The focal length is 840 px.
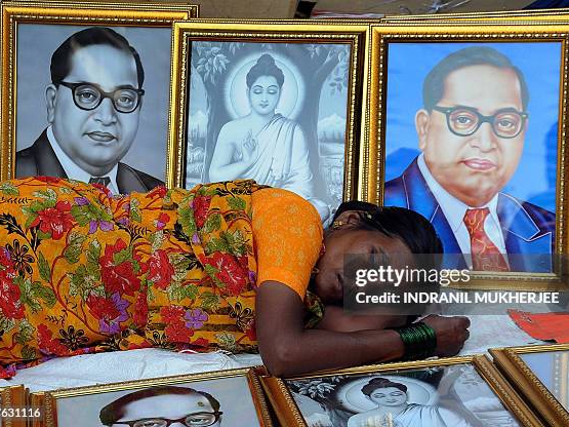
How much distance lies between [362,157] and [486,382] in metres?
1.26

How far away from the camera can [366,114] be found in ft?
9.79

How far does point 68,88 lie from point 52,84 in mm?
67

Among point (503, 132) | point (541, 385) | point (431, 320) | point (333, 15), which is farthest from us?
point (333, 15)

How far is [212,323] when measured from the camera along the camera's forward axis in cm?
221

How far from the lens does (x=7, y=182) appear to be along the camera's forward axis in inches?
88.9

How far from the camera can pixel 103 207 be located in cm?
228

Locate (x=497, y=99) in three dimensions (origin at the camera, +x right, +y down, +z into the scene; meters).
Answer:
(0.74, -0.40, 2.92)

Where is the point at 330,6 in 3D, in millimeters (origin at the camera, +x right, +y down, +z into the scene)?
(223, -999, 4058)

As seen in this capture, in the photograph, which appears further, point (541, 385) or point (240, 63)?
point (240, 63)

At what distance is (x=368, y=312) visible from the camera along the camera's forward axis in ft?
6.83

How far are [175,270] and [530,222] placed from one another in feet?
4.32

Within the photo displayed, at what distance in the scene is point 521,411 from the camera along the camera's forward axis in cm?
172

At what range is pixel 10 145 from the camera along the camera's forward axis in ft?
10.4

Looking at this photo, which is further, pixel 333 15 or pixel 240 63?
pixel 333 15

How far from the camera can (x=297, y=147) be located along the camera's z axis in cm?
302

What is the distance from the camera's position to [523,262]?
2.82 meters

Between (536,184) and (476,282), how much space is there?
1.37 feet

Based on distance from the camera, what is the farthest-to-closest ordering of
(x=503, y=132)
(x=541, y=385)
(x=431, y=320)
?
1. (x=503, y=132)
2. (x=431, y=320)
3. (x=541, y=385)

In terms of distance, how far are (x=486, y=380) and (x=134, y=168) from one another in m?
1.72

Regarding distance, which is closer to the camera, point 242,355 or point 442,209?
point 242,355

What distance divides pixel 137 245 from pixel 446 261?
1097 mm

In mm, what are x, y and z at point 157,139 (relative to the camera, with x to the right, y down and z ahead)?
(-477, -279, 3148)
